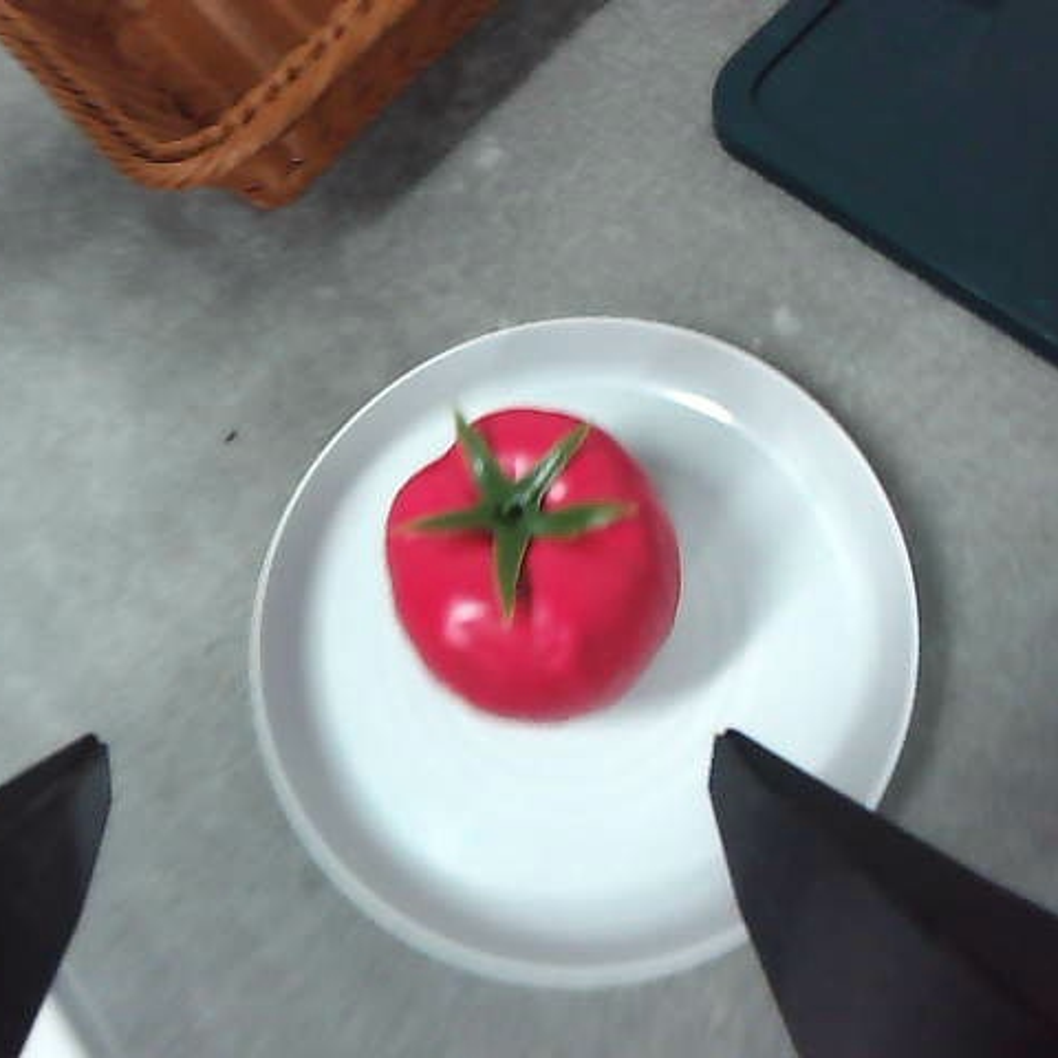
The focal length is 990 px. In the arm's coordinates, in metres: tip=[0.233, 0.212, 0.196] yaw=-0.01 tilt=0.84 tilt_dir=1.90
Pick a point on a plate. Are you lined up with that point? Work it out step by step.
Plate: at (790, 728)
Spot straight below the gripper: (622, 869)
Error right in the picture ≈ 0.047 m
Error up in the picture ≈ 0.035 m
Picture right, in the arm's axes = (cos(yaw), sin(yaw)) = (cos(-0.01), sin(-0.01)) = (1.000, -0.010)
Picture up, in the arm's axes = (-sin(yaw), cos(yaw)) = (0.010, 1.000)
Move = error right * picture right + error up * picture up = 0.047 * (1.000, -0.010) + 0.035 * (0.010, 1.000) = (0.047, 0.035) m
Goal = tip + move = (0.233, 0.212) + (0.047, 0.035) = (0.280, 0.247) m
Length of the move = sqrt(0.047^2 + 0.035^2) = 0.059 m
Lined up (within 0.02 m)? 0.059 >= 0.02, so no
